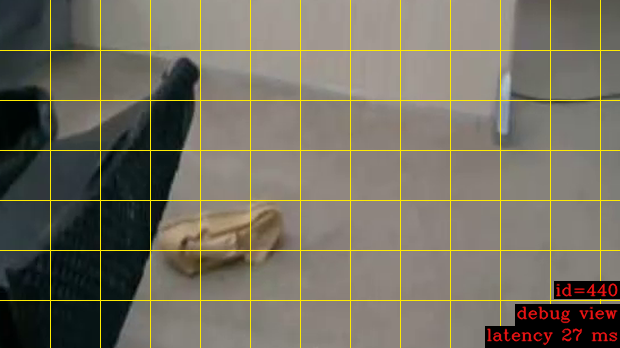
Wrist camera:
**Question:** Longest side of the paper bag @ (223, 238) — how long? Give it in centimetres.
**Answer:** 19

